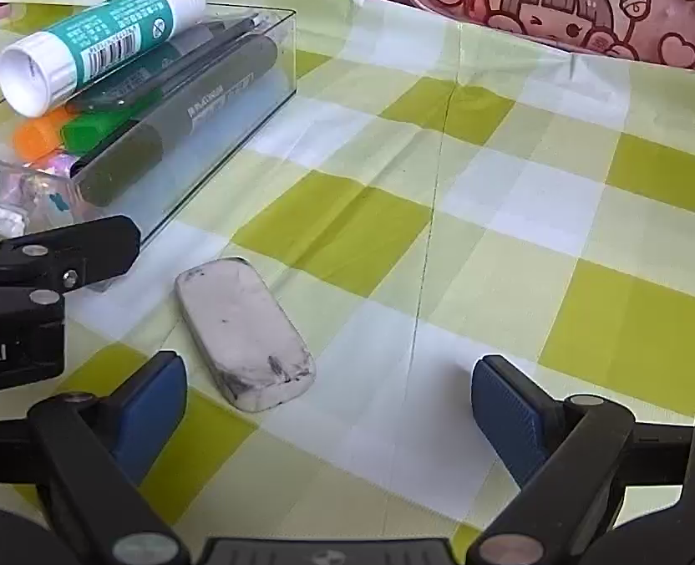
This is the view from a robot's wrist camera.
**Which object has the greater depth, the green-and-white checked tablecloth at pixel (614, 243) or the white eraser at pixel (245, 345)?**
The green-and-white checked tablecloth is the farther one.

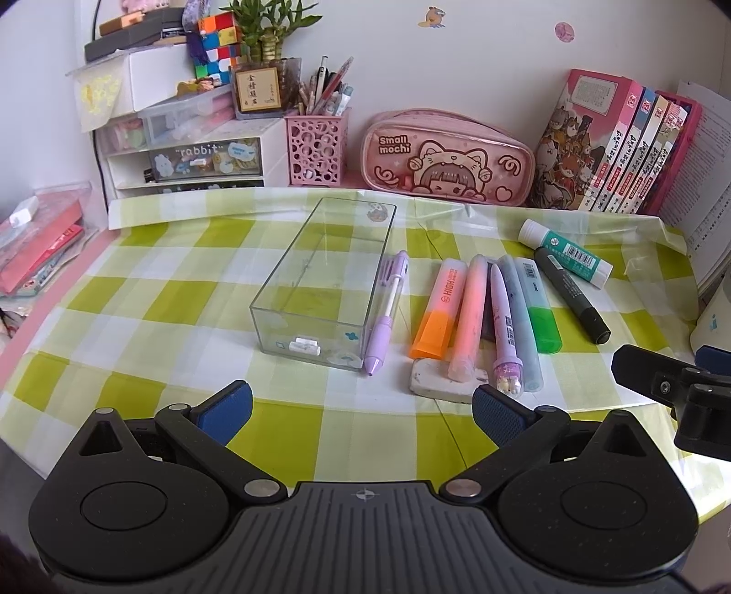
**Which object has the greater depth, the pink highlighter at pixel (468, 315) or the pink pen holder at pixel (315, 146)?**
The pink pen holder is the farther one.

